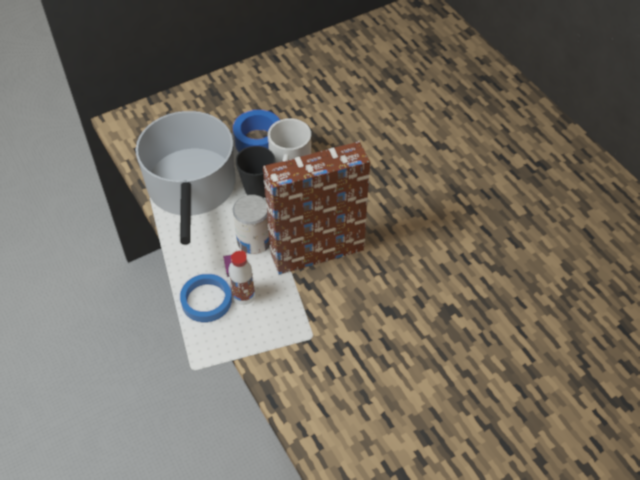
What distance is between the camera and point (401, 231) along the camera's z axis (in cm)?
172.3

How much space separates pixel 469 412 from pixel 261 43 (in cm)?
114.7

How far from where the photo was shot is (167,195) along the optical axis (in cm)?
169.9

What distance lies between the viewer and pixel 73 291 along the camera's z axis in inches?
96.68

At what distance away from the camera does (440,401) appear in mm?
1492

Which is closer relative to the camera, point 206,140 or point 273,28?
point 206,140

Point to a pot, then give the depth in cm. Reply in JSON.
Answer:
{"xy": [187, 158], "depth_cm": 184.0}

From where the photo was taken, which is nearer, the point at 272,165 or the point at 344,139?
the point at 272,165

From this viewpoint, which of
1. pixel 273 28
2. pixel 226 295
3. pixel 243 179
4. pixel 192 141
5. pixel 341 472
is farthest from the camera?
pixel 273 28

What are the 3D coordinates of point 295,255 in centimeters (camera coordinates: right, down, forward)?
(-4.8, 3.1, 162.2)

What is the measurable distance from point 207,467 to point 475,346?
90.7 cm

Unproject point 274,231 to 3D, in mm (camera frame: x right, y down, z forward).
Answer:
(-86, -16, 1549)

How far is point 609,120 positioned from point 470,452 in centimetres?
82.4

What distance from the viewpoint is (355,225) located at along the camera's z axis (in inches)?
63.46

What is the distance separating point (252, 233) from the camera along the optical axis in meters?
1.624

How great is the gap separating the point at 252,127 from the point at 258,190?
213mm

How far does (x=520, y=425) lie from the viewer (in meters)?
1.465

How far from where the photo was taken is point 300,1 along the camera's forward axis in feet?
6.958
